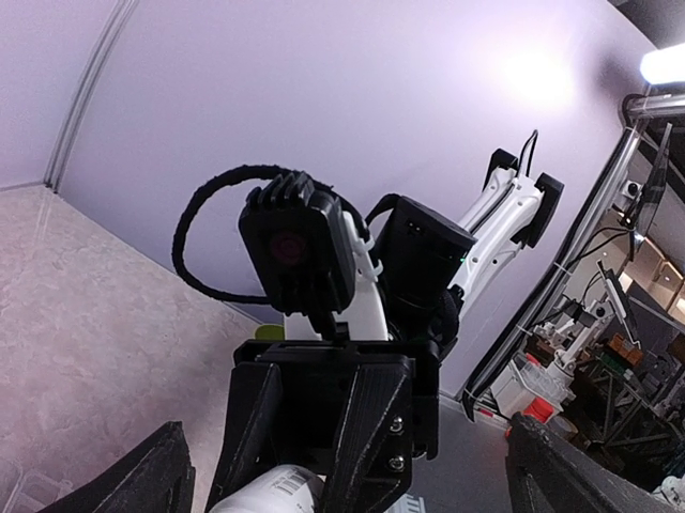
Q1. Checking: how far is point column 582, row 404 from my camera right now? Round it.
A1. approx. 314 cm

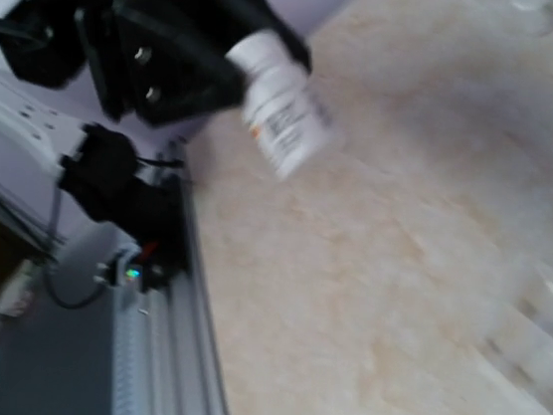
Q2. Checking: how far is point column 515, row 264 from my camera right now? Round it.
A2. approx. 30 cm

